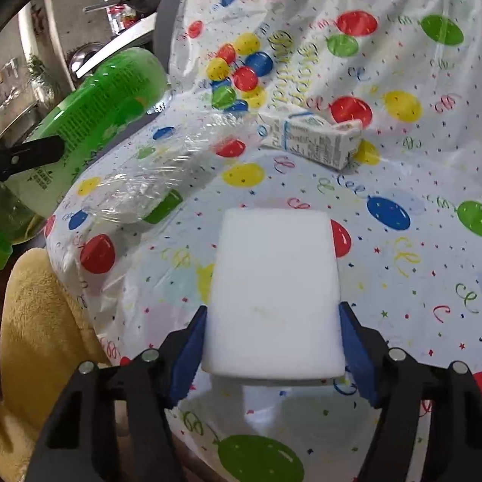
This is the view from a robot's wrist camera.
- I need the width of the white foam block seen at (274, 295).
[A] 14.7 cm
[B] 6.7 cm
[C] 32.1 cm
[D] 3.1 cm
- B
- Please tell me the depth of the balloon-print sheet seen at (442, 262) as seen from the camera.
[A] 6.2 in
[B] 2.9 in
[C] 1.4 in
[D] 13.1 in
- A
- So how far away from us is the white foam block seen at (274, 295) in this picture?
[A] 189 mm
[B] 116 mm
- B
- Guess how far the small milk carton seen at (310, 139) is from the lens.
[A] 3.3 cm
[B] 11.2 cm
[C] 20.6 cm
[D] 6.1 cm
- C
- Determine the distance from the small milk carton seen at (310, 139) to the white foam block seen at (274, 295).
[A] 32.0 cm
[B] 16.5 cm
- B
